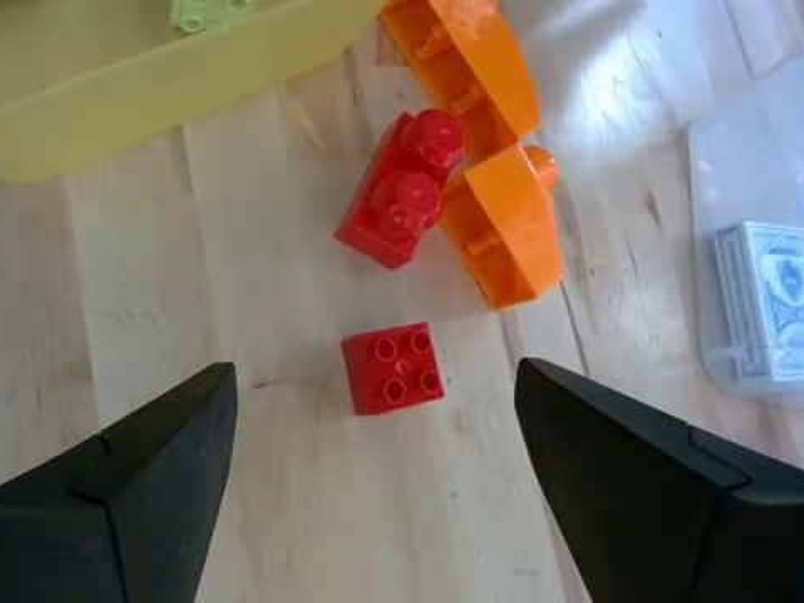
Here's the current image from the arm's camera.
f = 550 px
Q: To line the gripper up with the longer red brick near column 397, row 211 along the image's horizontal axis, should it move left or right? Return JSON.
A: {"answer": "right"}
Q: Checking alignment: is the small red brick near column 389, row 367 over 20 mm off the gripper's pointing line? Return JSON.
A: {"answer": true}
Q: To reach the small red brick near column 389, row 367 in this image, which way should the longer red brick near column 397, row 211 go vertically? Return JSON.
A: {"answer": "down"}
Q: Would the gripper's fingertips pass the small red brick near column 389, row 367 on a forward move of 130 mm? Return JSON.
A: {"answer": true}
